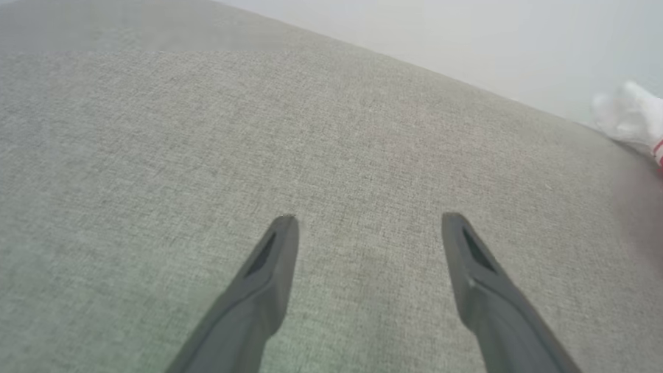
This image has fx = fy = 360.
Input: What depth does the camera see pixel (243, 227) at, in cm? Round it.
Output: 17 cm
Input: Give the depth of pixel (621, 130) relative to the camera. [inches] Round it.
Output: 13 in
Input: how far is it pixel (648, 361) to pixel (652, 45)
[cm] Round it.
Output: 53 cm
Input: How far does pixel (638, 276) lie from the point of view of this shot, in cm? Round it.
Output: 18 cm
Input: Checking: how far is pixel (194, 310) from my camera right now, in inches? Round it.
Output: 6 in
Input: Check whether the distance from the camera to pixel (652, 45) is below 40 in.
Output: Yep
